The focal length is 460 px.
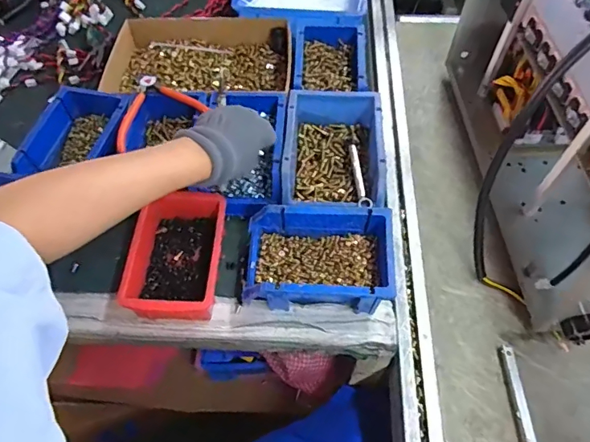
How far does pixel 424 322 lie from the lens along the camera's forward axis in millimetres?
542

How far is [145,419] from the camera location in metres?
1.151

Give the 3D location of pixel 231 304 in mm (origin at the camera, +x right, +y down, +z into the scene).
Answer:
(-73, 95, 526)

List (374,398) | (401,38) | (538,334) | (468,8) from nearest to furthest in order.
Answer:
1. (538,334)
2. (374,398)
3. (468,8)
4. (401,38)

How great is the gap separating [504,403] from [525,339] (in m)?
0.080

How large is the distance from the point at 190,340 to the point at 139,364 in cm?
41.0

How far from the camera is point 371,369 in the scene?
0.561 metres

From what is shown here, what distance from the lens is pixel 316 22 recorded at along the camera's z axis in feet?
2.293

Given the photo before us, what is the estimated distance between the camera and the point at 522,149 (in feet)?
2.110

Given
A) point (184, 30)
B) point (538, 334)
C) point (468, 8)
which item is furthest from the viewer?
point (184, 30)

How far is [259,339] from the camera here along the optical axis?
0.507 m

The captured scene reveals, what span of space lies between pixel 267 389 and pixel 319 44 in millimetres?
596

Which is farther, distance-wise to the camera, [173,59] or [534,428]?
[173,59]

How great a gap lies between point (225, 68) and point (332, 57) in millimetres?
167

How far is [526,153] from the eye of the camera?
2.097 ft

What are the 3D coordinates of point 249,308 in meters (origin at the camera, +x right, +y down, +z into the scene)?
(-0.051, 0.099, 0.520)

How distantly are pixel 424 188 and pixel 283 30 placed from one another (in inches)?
12.86

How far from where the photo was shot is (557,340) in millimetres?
520

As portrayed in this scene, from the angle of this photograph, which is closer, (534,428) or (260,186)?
(534,428)

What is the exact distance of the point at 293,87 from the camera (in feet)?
2.044

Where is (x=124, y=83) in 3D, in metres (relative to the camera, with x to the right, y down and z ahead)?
(-0.257, -0.206, 0.690)

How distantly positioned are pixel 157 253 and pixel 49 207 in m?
0.212

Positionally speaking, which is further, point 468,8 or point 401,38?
point 401,38
